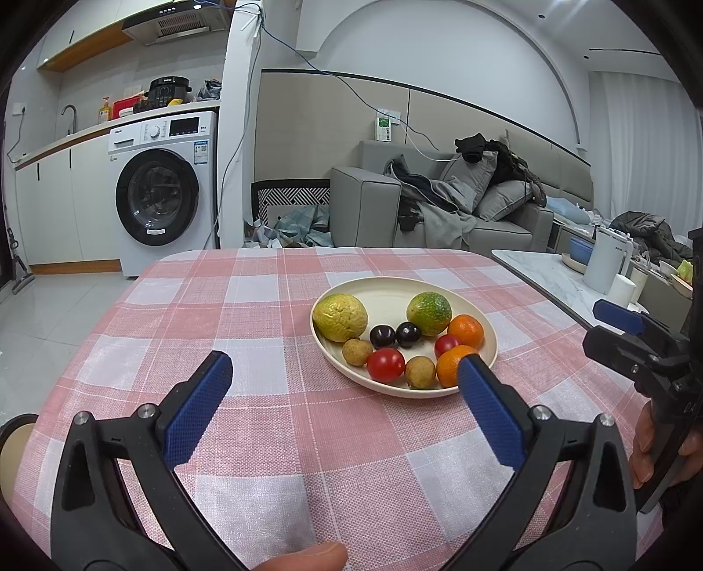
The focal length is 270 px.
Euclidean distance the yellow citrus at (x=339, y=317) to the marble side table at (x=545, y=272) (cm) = 89.0
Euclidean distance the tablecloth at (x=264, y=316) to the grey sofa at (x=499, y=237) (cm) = 140.2
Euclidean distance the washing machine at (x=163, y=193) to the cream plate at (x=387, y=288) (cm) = 139.2
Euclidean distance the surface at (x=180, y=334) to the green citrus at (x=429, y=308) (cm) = 26.1
